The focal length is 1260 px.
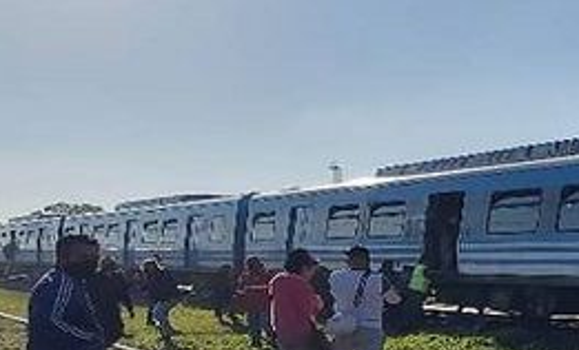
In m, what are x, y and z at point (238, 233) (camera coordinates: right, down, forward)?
(-1.48, 1.73, 37.44)

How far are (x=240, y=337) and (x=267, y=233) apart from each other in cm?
1224

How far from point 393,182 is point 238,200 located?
35.9 feet

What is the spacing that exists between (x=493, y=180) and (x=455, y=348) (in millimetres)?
4935

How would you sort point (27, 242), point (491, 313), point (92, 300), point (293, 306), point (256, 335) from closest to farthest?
1. point (92, 300)
2. point (293, 306)
3. point (256, 335)
4. point (491, 313)
5. point (27, 242)

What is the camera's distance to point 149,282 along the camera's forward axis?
22952 millimetres

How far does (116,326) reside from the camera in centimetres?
917

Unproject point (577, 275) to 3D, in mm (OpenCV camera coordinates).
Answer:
(4743, 1665, 20461)

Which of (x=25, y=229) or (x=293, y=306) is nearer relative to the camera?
(x=293, y=306)

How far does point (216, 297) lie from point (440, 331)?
7.04m

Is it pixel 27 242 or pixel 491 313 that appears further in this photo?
pixel 27 242

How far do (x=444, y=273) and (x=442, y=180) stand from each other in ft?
6.14

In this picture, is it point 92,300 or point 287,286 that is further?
point 287,286

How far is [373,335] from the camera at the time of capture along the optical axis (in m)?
11.3

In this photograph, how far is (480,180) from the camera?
78.3 feet

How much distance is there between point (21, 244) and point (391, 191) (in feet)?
143

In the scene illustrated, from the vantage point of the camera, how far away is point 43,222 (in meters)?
62.7

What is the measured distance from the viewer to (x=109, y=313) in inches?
390

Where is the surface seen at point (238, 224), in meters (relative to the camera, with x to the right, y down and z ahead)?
(-1.49, 1.47, 37.51)

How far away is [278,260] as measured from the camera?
3374 centimetres

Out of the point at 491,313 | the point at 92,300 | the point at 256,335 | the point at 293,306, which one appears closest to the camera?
the point at 92,300

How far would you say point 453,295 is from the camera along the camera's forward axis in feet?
83.0

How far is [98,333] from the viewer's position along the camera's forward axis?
808 centimetres
